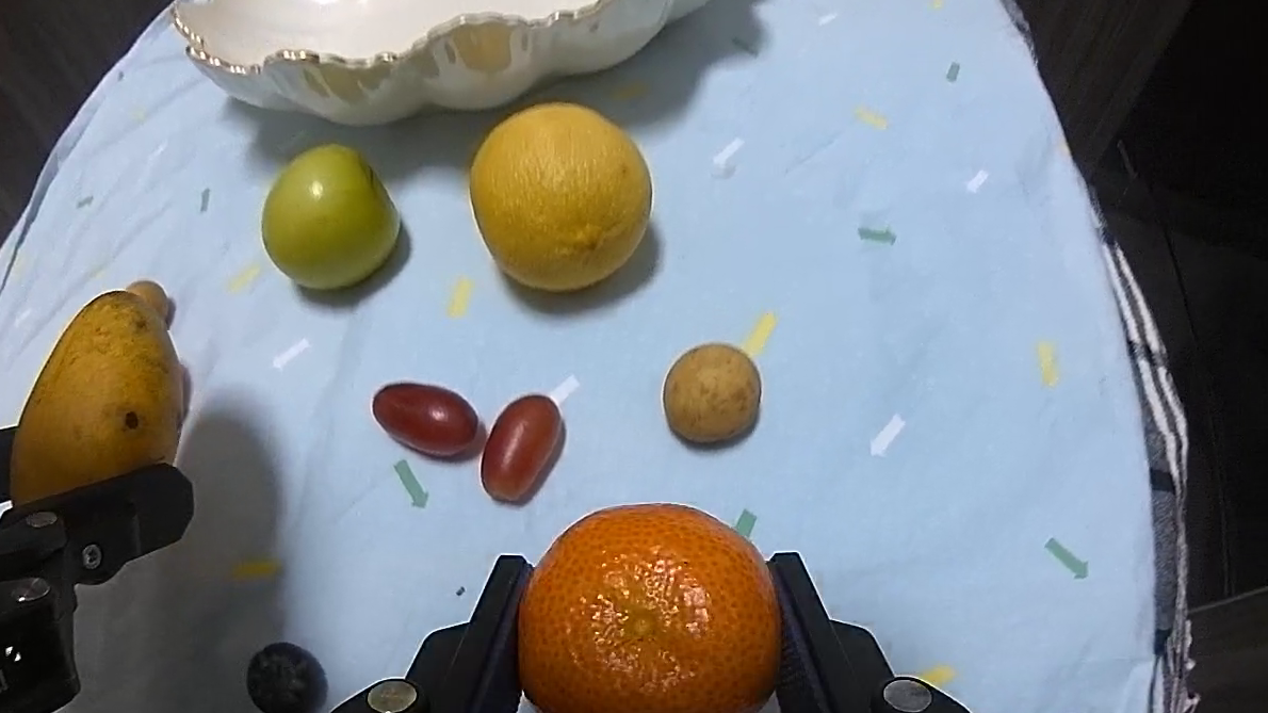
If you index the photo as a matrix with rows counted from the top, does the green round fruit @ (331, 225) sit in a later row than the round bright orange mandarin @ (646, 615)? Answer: No
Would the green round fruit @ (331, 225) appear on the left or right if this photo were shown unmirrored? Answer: Left
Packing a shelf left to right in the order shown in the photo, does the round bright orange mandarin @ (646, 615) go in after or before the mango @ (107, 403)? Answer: After
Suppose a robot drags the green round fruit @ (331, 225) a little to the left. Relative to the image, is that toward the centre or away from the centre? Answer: Away from the centre
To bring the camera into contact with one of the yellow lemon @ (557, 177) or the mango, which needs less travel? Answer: The mango
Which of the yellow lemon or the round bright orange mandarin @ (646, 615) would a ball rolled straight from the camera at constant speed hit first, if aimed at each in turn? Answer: The round bright orange mandarin
